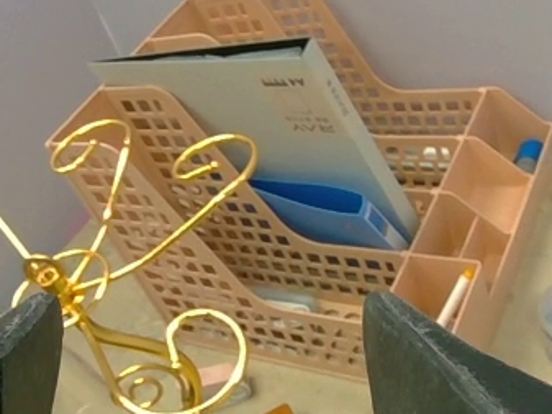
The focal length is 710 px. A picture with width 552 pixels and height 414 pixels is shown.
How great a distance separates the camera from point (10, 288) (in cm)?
94.9

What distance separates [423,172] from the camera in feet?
2.522

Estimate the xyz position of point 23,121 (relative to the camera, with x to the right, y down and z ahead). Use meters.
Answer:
(-0.344, -0.116, 0.947)

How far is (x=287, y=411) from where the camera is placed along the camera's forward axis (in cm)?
62.6

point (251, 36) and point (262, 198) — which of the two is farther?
point (251, 36)

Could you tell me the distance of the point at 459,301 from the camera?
602 millimetres

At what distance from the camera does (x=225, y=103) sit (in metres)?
0.586

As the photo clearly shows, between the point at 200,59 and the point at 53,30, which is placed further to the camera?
the point at 53,30

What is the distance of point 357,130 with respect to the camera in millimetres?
560

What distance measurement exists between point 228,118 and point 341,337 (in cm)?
21.0

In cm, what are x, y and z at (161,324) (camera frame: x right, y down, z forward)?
(-13.1, 13.3, 79.1)

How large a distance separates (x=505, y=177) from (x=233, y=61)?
1.066 ft

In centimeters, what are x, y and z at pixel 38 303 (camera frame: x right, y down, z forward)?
(-4.5, 1.8, 13.1)

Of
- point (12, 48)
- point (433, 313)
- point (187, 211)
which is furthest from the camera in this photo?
point (12, 48)

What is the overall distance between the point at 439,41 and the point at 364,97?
10.5cm

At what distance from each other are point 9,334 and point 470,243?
0.580 meters

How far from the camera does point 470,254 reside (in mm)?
652

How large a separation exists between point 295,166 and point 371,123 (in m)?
0.253

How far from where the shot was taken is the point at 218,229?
72.5 centimetres

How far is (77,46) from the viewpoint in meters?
1.006

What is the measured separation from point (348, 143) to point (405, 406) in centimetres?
45.2

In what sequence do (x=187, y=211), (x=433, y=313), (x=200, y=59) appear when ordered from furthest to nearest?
(x=187, y=211) > (x=433, y=313) > (x=200, y=59)

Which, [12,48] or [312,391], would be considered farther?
[12,48]
